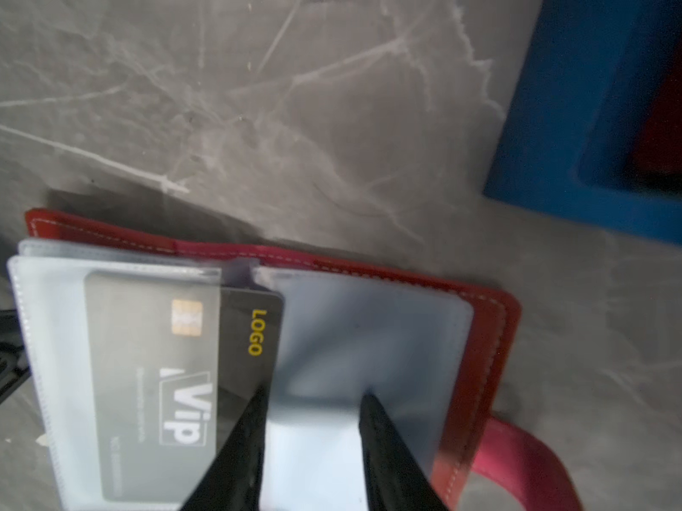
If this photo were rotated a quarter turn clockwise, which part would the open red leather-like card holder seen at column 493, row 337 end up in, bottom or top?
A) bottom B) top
A) bottom
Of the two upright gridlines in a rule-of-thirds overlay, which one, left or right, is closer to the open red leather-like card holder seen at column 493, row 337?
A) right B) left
A) right
